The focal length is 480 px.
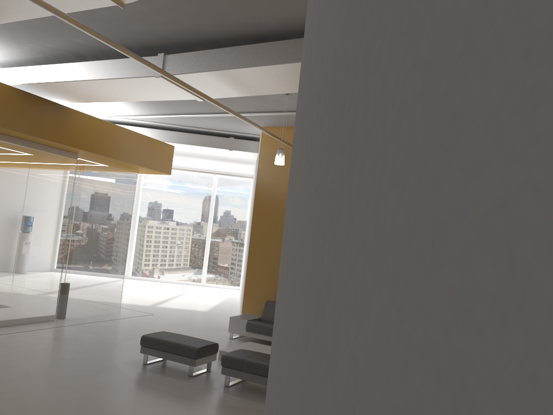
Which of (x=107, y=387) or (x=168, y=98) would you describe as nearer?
(x=107, y=387)

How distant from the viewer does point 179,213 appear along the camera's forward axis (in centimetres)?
1846

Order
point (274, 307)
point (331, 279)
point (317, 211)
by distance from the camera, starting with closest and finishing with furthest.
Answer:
point (331, 279), point (317, 211), point (274, 307)

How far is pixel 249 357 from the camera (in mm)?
6278

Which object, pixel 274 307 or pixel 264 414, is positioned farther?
pixel 274 307

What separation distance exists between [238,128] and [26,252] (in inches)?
203

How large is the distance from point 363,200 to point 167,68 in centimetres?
604

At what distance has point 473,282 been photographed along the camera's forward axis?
1.50 feet

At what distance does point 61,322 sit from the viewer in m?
9.21

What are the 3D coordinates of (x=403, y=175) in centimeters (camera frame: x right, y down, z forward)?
(18, -5, 70)

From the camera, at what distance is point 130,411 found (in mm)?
5116

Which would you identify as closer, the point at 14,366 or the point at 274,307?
the point at 14,366

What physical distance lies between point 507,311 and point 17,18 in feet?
20.2

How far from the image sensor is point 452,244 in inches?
20.0

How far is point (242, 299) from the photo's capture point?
453 inches

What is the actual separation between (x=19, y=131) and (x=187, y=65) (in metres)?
3.47

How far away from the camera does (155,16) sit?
5773mm

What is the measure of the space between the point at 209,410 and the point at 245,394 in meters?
0.80

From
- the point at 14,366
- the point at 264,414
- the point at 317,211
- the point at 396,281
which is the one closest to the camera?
the point at 396,281

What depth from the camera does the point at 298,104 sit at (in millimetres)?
2462

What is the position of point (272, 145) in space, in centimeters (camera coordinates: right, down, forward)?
(-9, -137, 1058)

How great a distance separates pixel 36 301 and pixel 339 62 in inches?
358

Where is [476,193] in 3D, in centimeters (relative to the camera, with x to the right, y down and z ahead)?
(20, -1, 47)
